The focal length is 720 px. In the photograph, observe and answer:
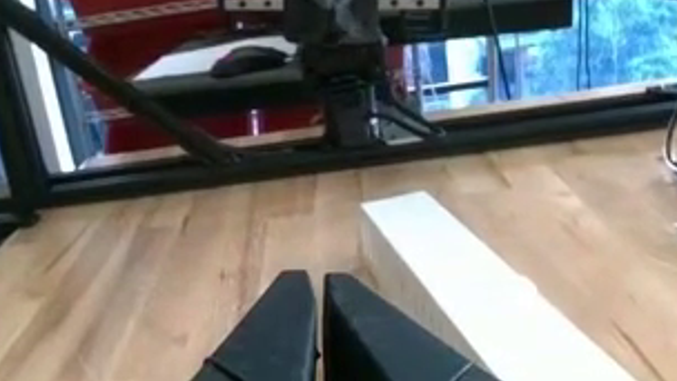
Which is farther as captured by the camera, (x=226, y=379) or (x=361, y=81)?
(x=361, y=81)

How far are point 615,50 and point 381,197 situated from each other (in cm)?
254.4

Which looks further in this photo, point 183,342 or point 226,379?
point 183,342

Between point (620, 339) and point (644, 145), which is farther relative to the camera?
point (644, 145)

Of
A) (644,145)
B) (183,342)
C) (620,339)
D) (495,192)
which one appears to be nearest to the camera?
(620,339)

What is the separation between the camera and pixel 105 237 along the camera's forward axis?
25.41 inches

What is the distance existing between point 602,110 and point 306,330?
732 millimetres

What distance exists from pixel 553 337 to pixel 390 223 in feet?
0.524

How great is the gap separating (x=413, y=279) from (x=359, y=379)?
337 millimetres

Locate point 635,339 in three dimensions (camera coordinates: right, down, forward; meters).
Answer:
(0.161, 0.082, 0.418)

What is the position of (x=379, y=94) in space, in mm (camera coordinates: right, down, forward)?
(40, -99, 760)

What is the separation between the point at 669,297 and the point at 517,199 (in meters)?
0.176

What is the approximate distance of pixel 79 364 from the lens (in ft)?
1.471

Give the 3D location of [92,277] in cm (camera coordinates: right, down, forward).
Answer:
(-20.0, 7.0, 56.9)

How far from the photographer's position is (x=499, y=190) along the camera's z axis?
0.634 m

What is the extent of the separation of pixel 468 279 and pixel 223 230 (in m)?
0.287

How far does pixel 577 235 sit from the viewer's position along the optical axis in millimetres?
541

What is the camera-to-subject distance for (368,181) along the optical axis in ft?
2.279

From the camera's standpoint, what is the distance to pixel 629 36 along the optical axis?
9.517 ft

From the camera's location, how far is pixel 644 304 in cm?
45.0

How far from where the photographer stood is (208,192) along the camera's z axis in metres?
0.718

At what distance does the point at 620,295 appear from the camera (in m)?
0.460

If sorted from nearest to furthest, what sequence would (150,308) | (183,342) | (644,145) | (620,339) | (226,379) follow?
(226,379) < (620,339) < (183,342) < (150,308) < (644,145)
